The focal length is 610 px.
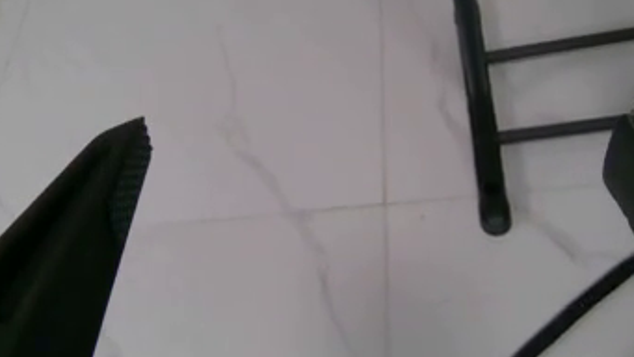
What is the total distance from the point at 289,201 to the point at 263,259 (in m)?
0.095

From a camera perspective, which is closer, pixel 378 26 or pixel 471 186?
pixel 471 186

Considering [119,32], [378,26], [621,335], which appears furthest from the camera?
[119,32]

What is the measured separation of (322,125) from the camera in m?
0.971

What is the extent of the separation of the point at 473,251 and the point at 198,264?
0.403m

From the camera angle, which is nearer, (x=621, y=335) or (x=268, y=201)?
(x=621, y=335)

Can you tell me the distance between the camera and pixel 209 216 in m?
0.954

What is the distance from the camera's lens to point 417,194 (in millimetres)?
873

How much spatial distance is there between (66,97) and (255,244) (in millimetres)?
533

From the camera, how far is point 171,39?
1154 millimetres

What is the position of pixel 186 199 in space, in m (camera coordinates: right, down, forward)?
(-0.207, 0.034, 0.980)

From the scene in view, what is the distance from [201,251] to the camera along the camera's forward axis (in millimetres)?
930

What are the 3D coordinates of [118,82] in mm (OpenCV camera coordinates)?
(-373, -181, 1143)

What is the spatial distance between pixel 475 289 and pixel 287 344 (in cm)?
26.1

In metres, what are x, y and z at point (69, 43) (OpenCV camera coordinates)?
(-0.502, -0.275, 1.232)

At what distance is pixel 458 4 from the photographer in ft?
2.293

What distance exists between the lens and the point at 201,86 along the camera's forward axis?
1.082m

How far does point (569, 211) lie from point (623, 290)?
119 mm

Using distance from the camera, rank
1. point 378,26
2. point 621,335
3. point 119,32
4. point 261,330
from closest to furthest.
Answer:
point 621,335, point 261,330, point 378,26, point 119,32

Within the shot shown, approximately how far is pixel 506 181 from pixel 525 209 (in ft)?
0.157

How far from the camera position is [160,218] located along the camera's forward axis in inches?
38.45

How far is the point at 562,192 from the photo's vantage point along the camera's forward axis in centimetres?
81.4

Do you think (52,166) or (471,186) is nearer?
(471,186)
